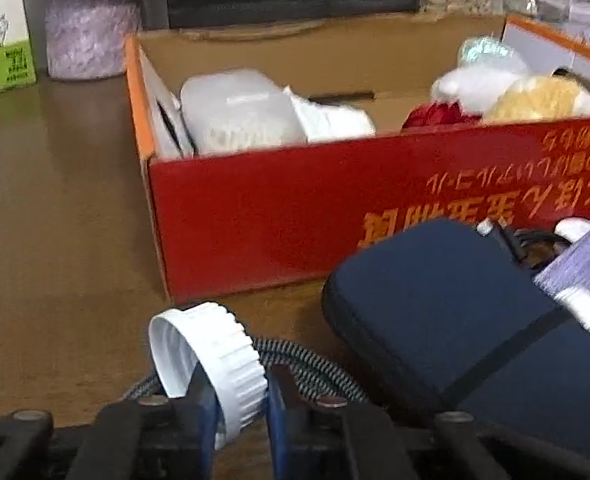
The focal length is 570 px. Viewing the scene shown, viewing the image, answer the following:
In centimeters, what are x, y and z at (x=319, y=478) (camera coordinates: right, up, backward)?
(0.5, -4.4, -9.9)

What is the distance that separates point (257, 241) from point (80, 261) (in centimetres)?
10.5

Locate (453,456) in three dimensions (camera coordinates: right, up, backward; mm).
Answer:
(26, -34, -84)

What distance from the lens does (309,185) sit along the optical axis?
0.232 meters

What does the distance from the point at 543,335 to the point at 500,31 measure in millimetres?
379

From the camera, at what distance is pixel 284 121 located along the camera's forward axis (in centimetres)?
34.1

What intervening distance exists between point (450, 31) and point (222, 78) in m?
0.212

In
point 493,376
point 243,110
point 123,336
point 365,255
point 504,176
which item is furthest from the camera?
point 243,110

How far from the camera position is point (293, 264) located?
254 mm

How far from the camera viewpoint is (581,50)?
1.268 ft

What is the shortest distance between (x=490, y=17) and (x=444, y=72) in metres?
0.068

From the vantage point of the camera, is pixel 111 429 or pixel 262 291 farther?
pixel 262 291

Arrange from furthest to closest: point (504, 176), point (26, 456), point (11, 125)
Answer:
point (11, 125) > point (504, 176) > point (26, 456)

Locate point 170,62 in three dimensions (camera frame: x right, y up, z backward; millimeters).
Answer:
(-92, 134, -409)

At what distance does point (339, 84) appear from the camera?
458 mm

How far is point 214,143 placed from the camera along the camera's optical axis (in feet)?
1.115

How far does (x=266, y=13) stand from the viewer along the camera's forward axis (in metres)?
0.546

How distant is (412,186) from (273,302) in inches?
3.14

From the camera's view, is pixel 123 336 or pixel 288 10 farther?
pixel 288 10

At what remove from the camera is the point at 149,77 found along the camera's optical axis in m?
0.352

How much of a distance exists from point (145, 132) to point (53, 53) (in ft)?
1.276

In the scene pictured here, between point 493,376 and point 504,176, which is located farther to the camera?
point 504,176

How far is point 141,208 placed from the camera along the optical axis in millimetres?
327
